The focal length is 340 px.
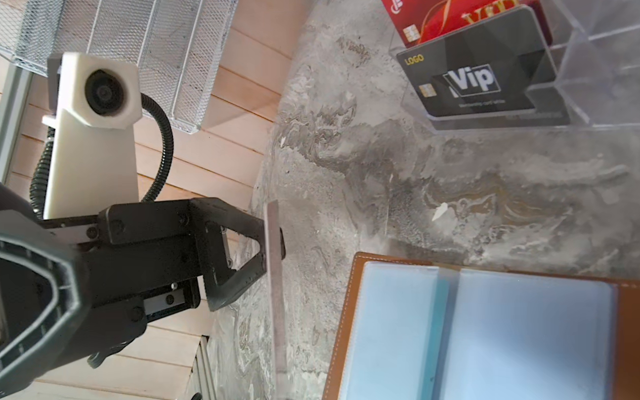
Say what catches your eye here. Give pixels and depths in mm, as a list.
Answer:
- card holder (498,382): 150 mm

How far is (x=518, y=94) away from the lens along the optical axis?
0.181m

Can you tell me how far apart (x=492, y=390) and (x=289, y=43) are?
701 millimetres

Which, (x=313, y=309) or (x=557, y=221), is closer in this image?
(x=557, y=221)

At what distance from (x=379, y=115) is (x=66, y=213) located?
0.256m

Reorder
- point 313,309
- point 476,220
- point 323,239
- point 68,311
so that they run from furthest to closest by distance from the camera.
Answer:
1. point 323,239
2. point 313,309
3. point 476,220
4. point 68,311

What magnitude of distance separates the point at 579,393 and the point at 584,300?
0.031m

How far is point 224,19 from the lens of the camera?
576mm

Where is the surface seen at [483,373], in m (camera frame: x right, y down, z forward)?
(0.071, 0.073, 0.156)

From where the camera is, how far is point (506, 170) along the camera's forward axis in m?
0.193

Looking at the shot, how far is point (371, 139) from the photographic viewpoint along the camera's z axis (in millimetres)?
321

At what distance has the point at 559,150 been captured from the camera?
0.173m

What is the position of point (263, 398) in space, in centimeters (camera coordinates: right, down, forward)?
(-6.4, 20.6, 35.4)

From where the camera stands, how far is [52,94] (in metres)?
0.158

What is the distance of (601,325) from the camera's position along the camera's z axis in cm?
13.0

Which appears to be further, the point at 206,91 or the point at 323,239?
the point at 206,91

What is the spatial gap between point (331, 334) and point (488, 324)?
0.148m

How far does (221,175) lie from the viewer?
69.3 cm
